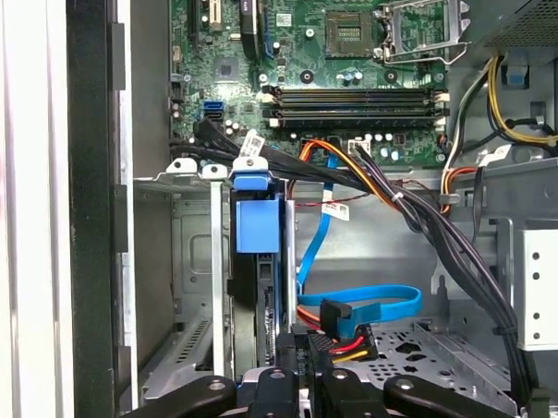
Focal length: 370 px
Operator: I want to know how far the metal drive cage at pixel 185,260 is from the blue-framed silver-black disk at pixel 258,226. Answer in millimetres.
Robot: Somewhere around 174 mm.
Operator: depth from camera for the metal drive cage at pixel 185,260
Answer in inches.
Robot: Maybe 13.2 in.
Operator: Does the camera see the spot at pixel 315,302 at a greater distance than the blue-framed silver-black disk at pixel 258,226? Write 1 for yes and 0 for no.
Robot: 1
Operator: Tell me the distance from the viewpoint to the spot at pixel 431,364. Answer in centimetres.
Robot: Approximately 26.6 cm.
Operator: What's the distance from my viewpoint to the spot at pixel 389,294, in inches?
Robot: The depth is 8.6 in.
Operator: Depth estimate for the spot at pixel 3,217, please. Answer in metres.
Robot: The spot at pixel 3,217 sits about 0.340 m away.
